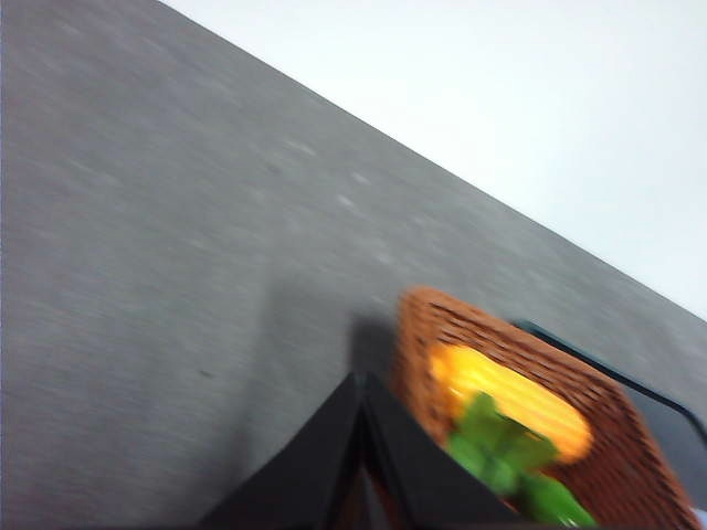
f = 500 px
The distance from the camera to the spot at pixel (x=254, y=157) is 18.1 inches.
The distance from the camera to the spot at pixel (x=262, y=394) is 10.5 inches.
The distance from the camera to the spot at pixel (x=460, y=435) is 9.5 inches.
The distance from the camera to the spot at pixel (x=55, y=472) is 7.3 inches.
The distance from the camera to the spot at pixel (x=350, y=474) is 3.9 inches.
